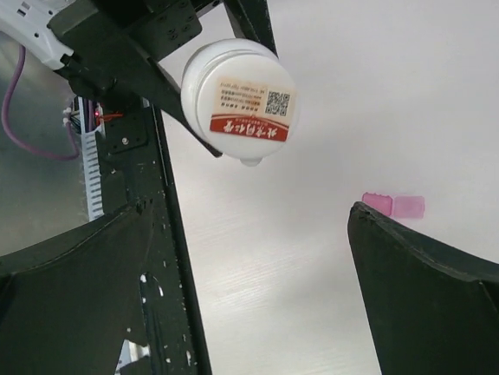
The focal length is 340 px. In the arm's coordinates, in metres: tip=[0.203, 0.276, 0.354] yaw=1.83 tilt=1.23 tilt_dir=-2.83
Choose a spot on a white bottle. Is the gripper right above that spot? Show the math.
White bottle: at (239, 101)
Spot straight below the gripper: (287, 264)
Offset right in the picture ~ 0.002 m
Offset up in the picture ~ 0.031 m
Picture right, in the arm's axes = (cos(yaw), sin(yaw)) = (cos(1.83), sin(1.83)) = (-0.256, 0.967)
Picture up, in the arm's axes = (-sin(yaw), cos(yaw)) = (-0.967, -0.256)
Move = offset right * picture right + offset up * picture up = 0.002 * (-0.256, 0.967) + 0.031 * (-0.967, -0.256) = (-0.030, -0.006) m
New position = tip + move = (0.203, 0.276) + (-0.030, -0.006) = (0.173, 0.270) m
Distance to move = sqrt((-0.030)**2 + (-0.006)**2) = 0.031 m
Lined up (within 0.02 m)? 0.031 >= 0.02, so no
